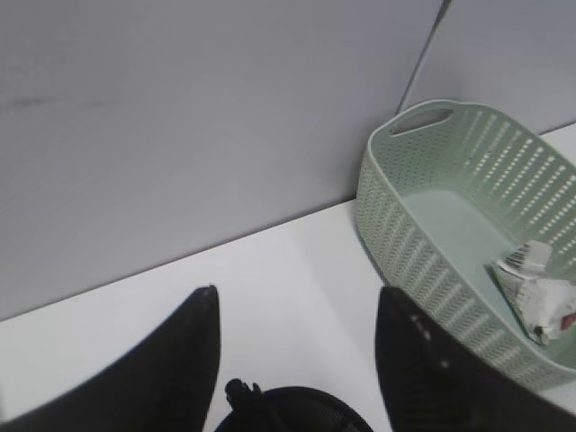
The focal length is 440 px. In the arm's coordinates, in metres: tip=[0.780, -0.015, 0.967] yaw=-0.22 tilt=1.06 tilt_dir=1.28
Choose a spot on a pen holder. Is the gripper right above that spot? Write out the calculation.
Pen holder: pixel (297, 415)
Going straight down, the gripper lands at: (263, 412)
Error right in the picture: about 0.017 m
Error up in the picture: about 0.003 m
Picture right, in the arm's axes = (cos(yaw), sin(yaw)) = (cos(-0.22), sin(-0.22)) = (0.976, -0.218)
Picture up, in the arm's axes = (-sin(yaw), cos(yaw)) = (0.218, 0.976)
Move = error right * picture right + error up * picture up = 0.017 * (0.976, -0.218) + 0.003 * (0.218, 0.976) = (0.017, -0.001) m
Goal = tip + move = (0.780, -0.015) + (0.017, -0.001) = (0.797, -0.016) m
Length of the move = sqrt(0.017^2 + (-0.001)^2) = 0.017 m
Lined up (within 0.02 m)? 0.017 < 0.02, so yes
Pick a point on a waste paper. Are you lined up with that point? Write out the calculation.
Waste paper: pixel (535, 288)
Going straight down, the gripper lands at: (263, 412)
Error right in the picture: about 0.205 m
Error up in the picture: about 0.113 m
Picture right, in the arm's axes = (cos(yaw), sin(yaw)) = (cos(-0.22), sin(-0.22)) = (0.976, -0.218)
Picture up, in the arm's axes = (-sin(yaw), cos(yaw)) = (0.218, 0.976)
Move = error right * picture right + error up * picture up = 0.205 * (0.976, -0.218) + 0.113 * (0.218, 0.976) = (0.225, 0.066) m
Goal = tip + move = (0.780, -0.015) + (0.225, 0.066) = (1.005, 0.051) m
Length of the move = sqrt(0.225^2 + 0.066^2) = 0.234 m
Lined up (within 0.02 m)? 0.234 >= 0.02, so no
